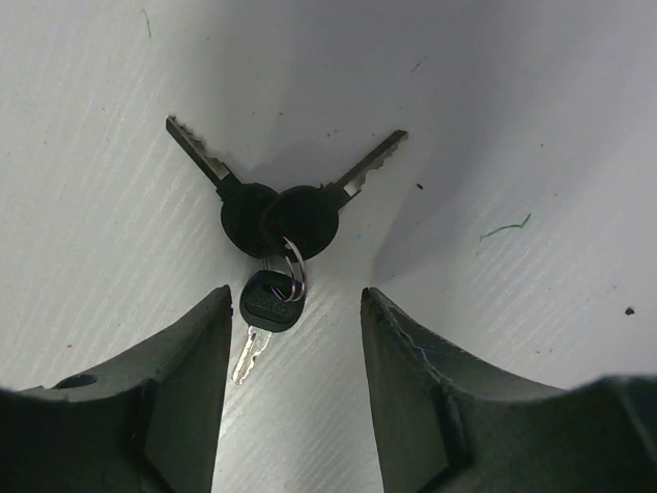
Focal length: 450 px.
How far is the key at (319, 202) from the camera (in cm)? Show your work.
Physical size ≈ 4.6 cm
Opposite edges: (273, 250), (375, 147)
Size in pixels = √((375 − 273)² + (250 − 147)²) = 145 px
Distance = focal length × physical size ÷ size in pixels = 450 × 4.6 ÷ 145 = 14.3 cm
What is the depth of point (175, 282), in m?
0.17
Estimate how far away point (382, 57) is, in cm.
12.9
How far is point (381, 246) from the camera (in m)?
0.15
